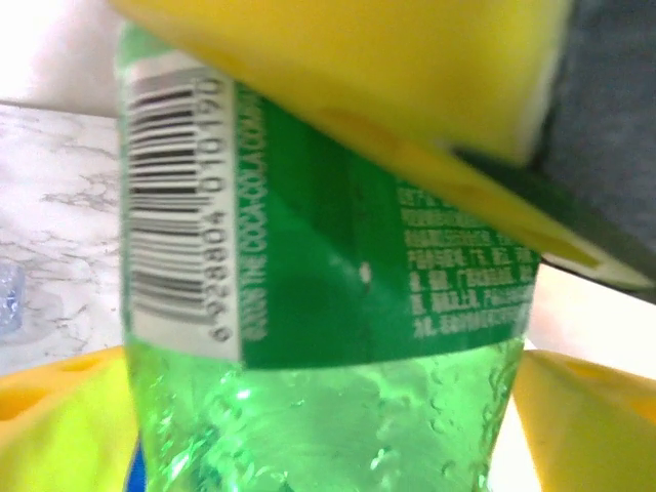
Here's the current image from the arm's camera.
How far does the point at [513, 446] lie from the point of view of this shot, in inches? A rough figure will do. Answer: 17 inches
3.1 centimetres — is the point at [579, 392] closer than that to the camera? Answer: no
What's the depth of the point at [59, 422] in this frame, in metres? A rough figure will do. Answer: 0.07 metres
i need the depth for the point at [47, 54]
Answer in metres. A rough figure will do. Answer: 0.46 metres
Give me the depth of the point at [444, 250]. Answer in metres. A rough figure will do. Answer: 0.07 metres
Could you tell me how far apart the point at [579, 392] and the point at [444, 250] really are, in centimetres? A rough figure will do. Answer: 4 centimetres
